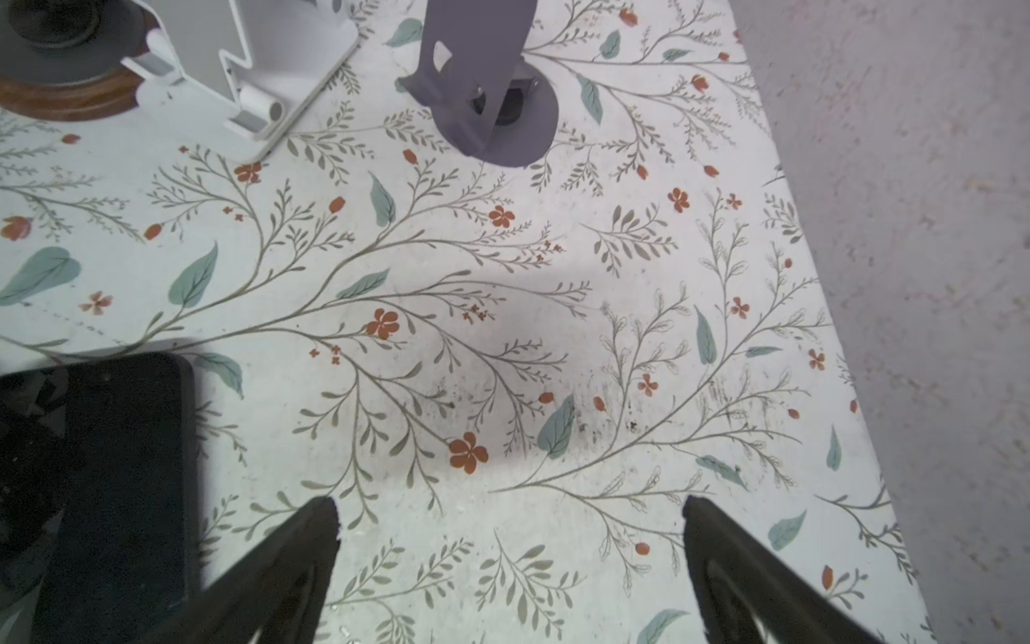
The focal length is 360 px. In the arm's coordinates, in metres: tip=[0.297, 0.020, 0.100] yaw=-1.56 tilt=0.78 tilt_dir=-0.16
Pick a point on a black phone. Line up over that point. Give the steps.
Black phone: pixel (98, 448)
Going straight down, the gripper lands at: (476, 477)
Error right in the picture ≈ -0.157 m
Error up in the picture ≈ 0.015 m
Picture right, in the arm's axes = (cos(yaw), sin(yaw)) = (cos(-1.56), sin(-1.56)) = (0.011, -1.000)
Picture up, in the arm's axes = (-sin(yaw), cos(yaw)) = (1.000, 0.011)
Move = error right × picture right + error up × picture up = -0.157 × (0.011, -1.000) + 0.015 × (1.000, 0.011) = (0.013, 0.157) m
Target = tip + move = (0.297, 0.020) + (0.013, 0.157) = (0.310, 0.177) m
Distance to move = √(0.013² + 0.157²) = 0.158 m
Lined up before the move (within 0.02 m)? 0.158 ≥ 0.02, so no
